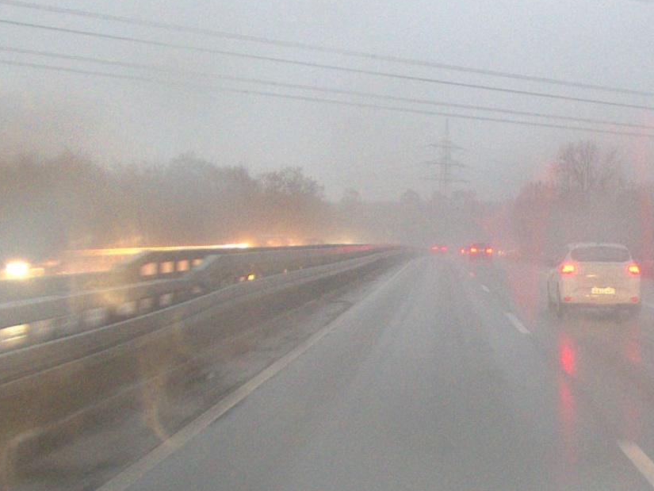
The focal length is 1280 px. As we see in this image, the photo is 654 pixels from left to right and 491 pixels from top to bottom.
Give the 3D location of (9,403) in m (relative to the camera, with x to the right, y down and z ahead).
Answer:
(-2.49, 1.19, 10.55)

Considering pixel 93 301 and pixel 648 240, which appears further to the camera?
pixel 648 240

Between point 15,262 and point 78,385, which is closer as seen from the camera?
point 78,385

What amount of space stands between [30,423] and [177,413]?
78.6 inches

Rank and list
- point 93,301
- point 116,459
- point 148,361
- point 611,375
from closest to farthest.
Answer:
1. point 116,459
2. point 148,361
3. point 93,301
4. point 611,375

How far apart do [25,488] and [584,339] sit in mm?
17831

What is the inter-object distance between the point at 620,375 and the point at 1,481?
59.0ft

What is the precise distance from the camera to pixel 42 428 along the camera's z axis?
9.94m

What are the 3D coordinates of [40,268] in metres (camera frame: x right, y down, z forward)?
(-7.11, 0.54, 33.15)

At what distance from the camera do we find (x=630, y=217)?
2459 cm

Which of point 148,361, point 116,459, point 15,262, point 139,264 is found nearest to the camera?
point 116,459

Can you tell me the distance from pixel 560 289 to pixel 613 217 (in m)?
1.69

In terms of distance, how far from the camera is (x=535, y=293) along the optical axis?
81.8 feet

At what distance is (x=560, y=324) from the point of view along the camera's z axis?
24797mm

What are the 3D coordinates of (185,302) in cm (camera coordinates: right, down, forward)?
(-177, 69, 1661)

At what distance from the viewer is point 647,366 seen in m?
24.4

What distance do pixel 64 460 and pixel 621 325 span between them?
17175mm

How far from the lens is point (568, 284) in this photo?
2488 cm

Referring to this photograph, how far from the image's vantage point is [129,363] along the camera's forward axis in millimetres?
13553

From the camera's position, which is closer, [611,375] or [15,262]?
[611,375]

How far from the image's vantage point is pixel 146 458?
29.1 ft

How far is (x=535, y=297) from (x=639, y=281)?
6.77ft

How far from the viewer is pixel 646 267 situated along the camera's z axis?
80.8 ft
